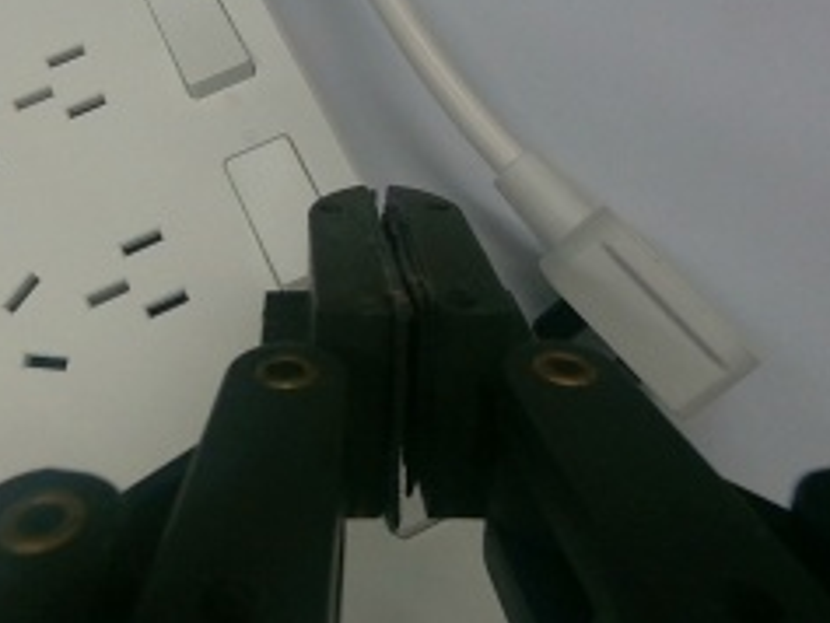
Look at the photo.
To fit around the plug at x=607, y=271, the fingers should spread 0.016 m.
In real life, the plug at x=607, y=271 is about 0.051 m long.
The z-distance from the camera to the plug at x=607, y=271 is 0.125 m.
